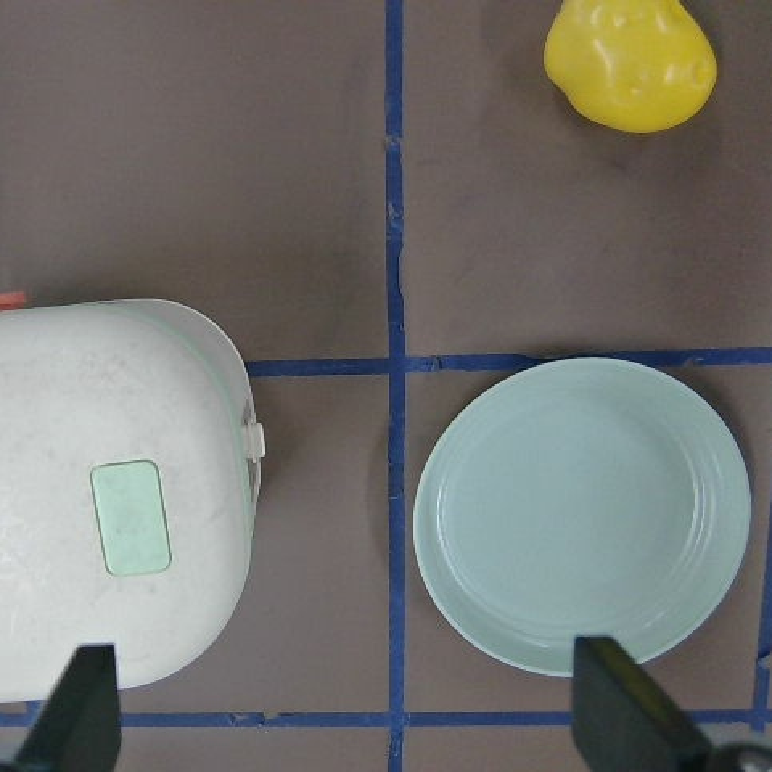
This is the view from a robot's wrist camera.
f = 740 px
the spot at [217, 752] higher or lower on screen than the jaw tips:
Lower.
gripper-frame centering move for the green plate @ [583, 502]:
Right: 17.3 centimeters, down: 4.3 centimeters.
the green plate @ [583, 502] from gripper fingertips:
35.0 centimeters.
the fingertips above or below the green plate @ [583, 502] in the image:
Below.
